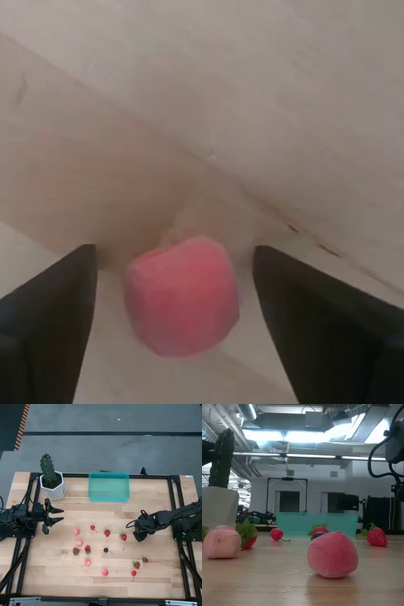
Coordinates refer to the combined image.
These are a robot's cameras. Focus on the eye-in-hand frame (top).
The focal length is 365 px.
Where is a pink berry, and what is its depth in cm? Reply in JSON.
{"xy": [182, 294], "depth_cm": 11.6}
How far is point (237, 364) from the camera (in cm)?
11.8
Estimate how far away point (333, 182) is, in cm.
10.4
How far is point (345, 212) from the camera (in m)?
0.106
